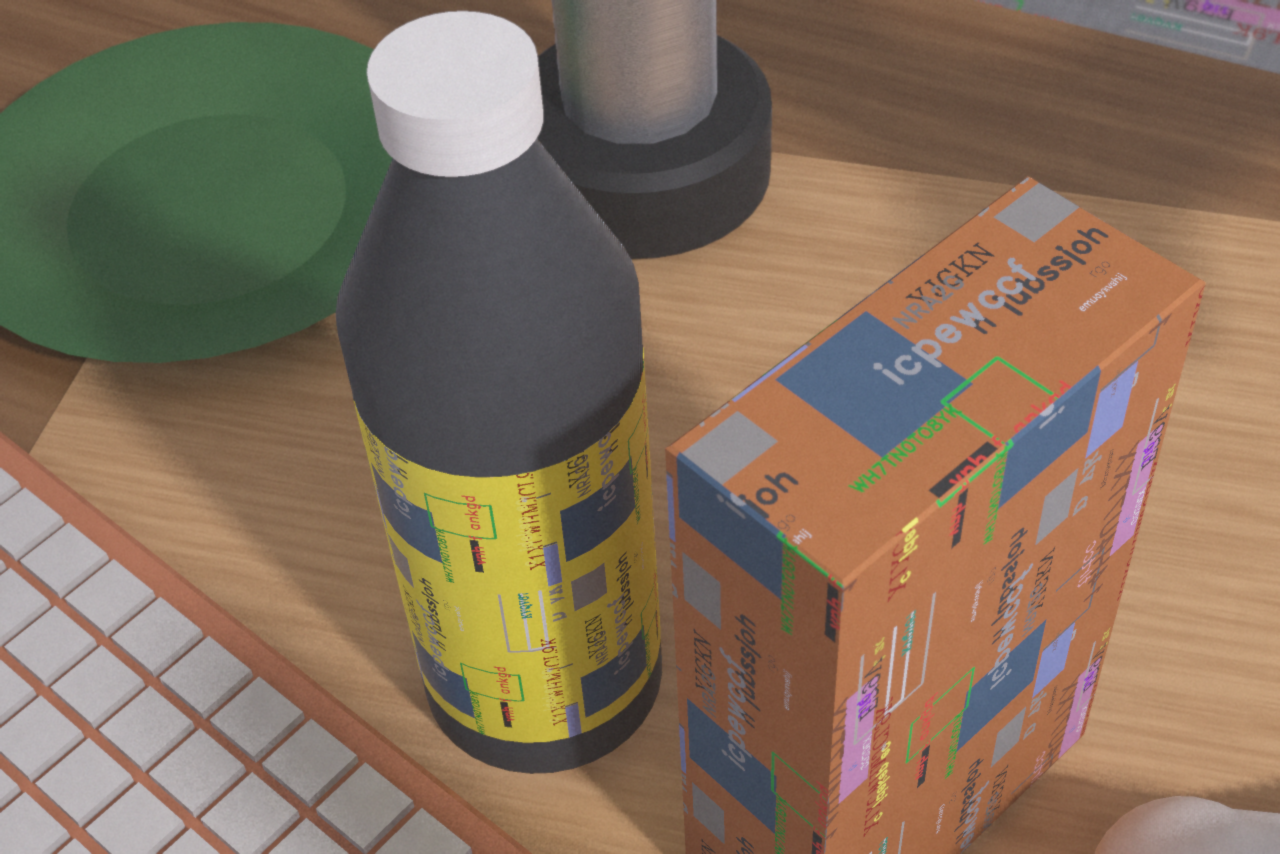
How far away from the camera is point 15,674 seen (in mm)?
457

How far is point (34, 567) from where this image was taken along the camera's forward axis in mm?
479

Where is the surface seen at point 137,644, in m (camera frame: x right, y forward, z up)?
(-0.126, 0.462, -0.055)

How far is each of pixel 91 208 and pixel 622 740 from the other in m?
0.261

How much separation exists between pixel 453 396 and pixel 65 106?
1.043ft

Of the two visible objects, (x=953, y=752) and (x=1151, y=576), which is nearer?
(x=953, y=752)

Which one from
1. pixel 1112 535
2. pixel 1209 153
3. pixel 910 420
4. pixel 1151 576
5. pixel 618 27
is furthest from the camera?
pixel 1209 153

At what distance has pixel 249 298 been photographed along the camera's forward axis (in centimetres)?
55.4

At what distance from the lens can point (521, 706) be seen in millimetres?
428

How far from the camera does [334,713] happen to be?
449 millimetres

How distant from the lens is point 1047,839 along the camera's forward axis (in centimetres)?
43.5

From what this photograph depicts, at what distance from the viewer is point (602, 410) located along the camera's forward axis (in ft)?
1.194

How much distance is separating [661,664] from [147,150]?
26.5 cm

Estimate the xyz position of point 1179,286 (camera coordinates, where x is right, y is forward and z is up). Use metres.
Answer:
(0.097, 0.331, 0.025)

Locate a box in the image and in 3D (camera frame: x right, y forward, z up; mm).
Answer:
(920, 539), at (46, 304, -19)

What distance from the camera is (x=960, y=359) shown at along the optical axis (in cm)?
32.2

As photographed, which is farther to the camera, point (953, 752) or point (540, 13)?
point (540, 13)

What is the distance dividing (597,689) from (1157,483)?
0.568ft
